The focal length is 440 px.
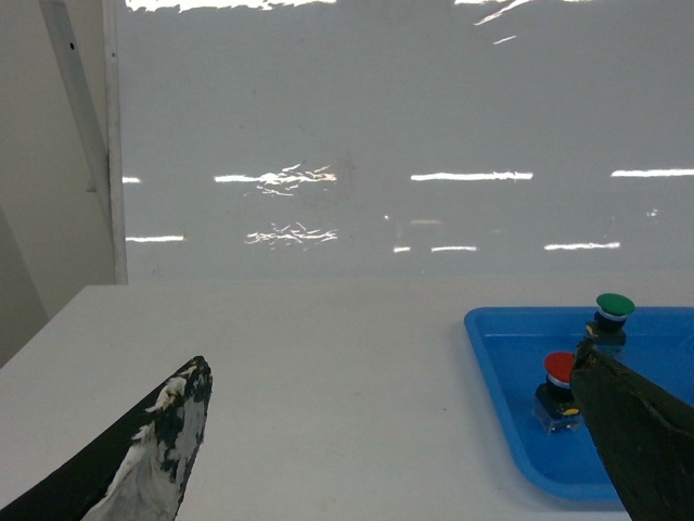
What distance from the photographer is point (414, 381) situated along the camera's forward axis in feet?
1.604

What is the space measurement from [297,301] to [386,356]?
173 millimetres

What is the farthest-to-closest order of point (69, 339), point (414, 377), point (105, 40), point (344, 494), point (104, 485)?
point (105, 40)
point (69, 339)
point (414, 377)
point (344, 494)
point (104, 485)

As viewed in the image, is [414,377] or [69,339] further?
[69,339]

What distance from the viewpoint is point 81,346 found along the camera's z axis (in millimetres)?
554

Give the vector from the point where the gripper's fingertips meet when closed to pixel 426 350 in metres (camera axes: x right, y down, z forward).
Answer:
(0.074, 0.072, 0.435)

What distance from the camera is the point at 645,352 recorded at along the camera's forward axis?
1.701 ft

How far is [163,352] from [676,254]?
2.596 feet

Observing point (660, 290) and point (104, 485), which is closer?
point (104, 485)

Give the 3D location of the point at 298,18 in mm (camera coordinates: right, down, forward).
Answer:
(-89, -377, 648)

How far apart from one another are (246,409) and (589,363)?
412mm

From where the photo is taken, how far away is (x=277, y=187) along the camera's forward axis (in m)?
0.680

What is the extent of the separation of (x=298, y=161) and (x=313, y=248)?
0.136 meters

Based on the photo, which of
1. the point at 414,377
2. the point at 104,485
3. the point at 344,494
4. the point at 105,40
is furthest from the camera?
the point at 105,40

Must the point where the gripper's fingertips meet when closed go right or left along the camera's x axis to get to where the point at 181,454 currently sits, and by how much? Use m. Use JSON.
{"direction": "left", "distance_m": 0.043}

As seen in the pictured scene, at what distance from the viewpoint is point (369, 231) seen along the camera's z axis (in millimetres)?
694

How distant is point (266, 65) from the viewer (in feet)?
2.144

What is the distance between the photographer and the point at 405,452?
411mm

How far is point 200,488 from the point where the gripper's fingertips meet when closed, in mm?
358

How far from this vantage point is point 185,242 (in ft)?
2.250

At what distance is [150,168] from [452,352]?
20.56 inches

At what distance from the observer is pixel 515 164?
68.7cm

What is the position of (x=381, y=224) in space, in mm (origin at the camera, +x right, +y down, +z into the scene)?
(36, -76, 693)

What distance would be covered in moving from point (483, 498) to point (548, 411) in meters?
0.103

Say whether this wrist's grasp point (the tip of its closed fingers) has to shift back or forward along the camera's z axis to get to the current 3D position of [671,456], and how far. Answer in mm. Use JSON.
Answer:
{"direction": "back", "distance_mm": 26}

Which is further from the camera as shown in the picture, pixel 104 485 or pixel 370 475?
pixel 370 475

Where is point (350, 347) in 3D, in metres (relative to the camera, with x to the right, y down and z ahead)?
(-0.009, 0.093, 0.544)
